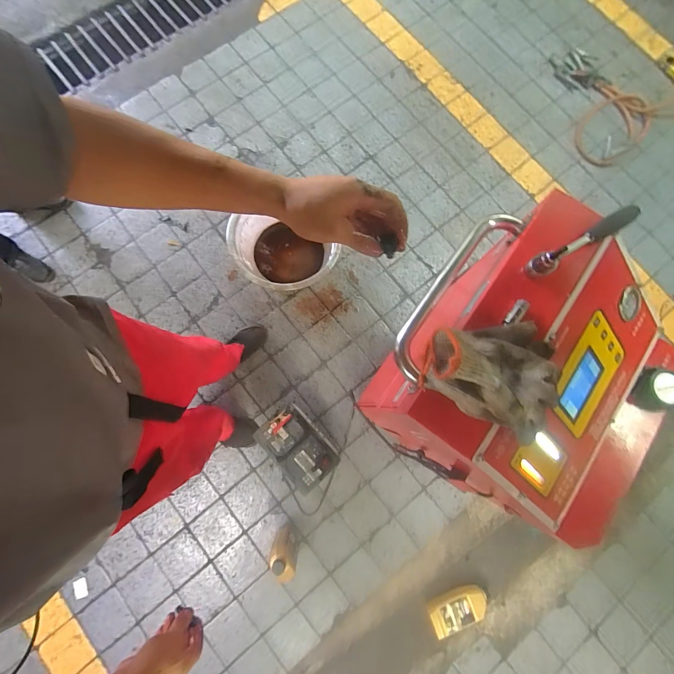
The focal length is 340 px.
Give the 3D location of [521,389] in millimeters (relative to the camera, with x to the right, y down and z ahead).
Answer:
(226, 64, 418)

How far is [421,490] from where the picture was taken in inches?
51.05

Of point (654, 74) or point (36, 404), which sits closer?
point (36, 404)

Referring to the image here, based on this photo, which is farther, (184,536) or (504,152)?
(504,152)

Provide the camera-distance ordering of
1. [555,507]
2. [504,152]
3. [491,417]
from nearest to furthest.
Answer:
[491,417] → [555,507] → [504,152]

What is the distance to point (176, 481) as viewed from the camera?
2.548 feet

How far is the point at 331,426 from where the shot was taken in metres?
1.35

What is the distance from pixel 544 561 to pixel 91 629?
160.6 centimetres

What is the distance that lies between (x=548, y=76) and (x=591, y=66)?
23.5 cm

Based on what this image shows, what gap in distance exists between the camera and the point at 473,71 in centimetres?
161.5

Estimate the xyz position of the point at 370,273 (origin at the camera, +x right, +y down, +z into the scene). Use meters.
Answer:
(0.145, -0.272, 1.459)

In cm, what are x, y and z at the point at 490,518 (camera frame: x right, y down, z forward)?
(58.8, 69.1, 129.7)

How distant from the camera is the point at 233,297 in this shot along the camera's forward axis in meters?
1.41

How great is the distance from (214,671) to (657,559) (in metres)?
1.68

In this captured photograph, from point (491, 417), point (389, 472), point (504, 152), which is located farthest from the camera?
point (504, 152)

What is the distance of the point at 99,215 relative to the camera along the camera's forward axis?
4.823 ft

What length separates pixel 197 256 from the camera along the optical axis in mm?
1429

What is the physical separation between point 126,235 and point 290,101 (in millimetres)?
963

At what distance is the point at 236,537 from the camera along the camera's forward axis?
1231 millimetres

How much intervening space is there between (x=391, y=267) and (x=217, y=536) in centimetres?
124.0

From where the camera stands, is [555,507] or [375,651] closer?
[555,507]

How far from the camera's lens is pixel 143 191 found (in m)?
0.36

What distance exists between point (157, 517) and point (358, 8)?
2462mm
